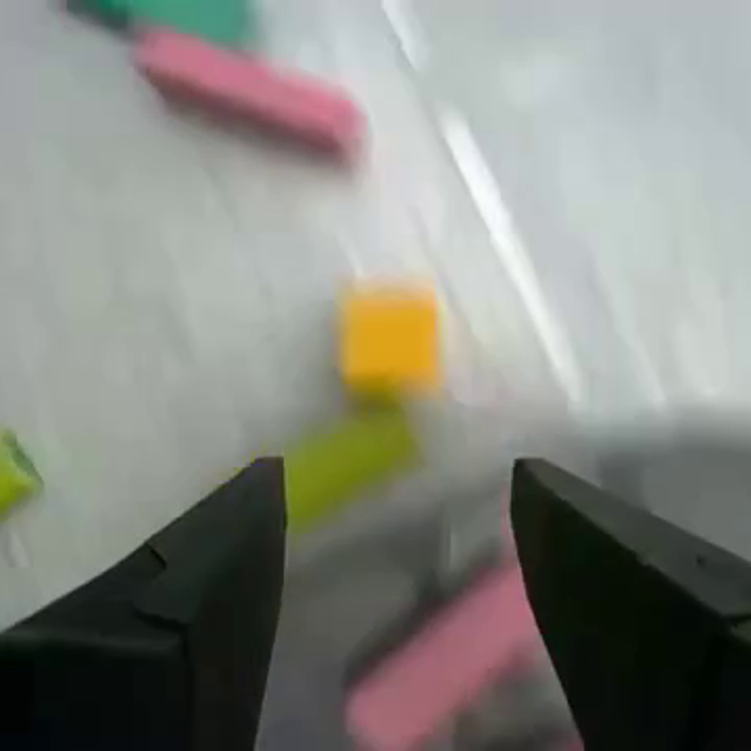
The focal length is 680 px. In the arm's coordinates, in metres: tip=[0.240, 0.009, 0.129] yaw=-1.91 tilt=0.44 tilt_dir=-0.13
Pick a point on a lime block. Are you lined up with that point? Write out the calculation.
Lime block: pixel (345, 459)
Where the gripper would land: (400, 457)
Offset right in the image ≈ -0.019 m
Offset up in the image ≈ -0.001 m
Image right, in the arm's axes = (cos(yaw), sin(yaw)) = (cos(-1.91), sin(-1.91)) = (-0.333, -0.943)
Image up, in the arm's axes = (-sin(yaw), cos(yaw)) = (0.943, -0.333)
Move = offset right × image right + offset up × image up = -0.019 × (-0.333, -0.943) + (-0.001) × (0.943, -0.333) = (0.005, 0.018) m
Goal = tip + move = (0.240, 0.009) + (0.005, 0.018) = (0.245, 0.027) m
Distance to move = √(0.005² + 0.018²) = 0.019 m
Lined up (within 0.02 m)? 0.019 < 0.02, so yes
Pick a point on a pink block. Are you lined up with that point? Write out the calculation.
Pink block: pixel (449, 658)
Where the gripper would land: (400, 457)
Offset right in the image ≈ 0.016 m
Offset up in the image ≈ -0.064 m
Image right, in the arm's axes = (cos(yaw), sin(yaw)) = (cos(-1.91), sin(-1.91)) = (-0.333, -0.943)
Image up, in the arm's axes = (-sin(yaw), cos(yaw)) = (0.943, -0.333)
Move = offset right × image right + offset up × image up = 0.016 × (-0.333, -0.943) + (-0.064) × (0.943, -0.333) = (-0.066, 0.006) m
Goal = tip + move = (0.240, 0.009) + (-0.066, 0.006) = (0.174, 0.015) m
Distance to move = √((-0.066)² + 0.006²) = 0.066 m
Lined up (within 0.02 m)? 0.066 ≥ 0.02, so no
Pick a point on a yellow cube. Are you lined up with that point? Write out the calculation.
Yellow cube: pixel (393, 341)
Where the gripper would land: (400, 457)
Offset right in the image ≈ -0.003 m
Offset up in the image ≈ 0.037 m
Image right, in the arm's axes = (cos(yaw), sin(yaw)) = (cos(-1.91), sin(-1.91)) = (-0.333, -0.943)
Image up, in the arm's axes = (-sin(yaw), cos(yaw)) = (0.943, -0.333)
Move = offset right × image right + offset up × image up = -0.003 × (-0.333, -0.943) + 0.037 × (0.943, -0.333) = (0.036, -0.009) m
Goal = tip + move = (0.240, 0.009) + (0.036, -0.009) = (0.276, 0.000) m
Distance to move = √(0.036² + (-0.009)²) = 0.037 m
Lined up (within 0.02 m)? 0.037 ≥ 0.02, so no
